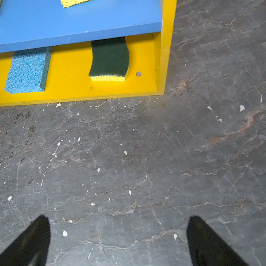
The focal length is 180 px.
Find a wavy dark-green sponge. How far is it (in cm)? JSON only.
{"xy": [109, 57], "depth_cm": 31.5}
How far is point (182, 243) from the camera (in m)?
0.236
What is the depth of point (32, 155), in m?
0.318
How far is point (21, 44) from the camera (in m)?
0.212
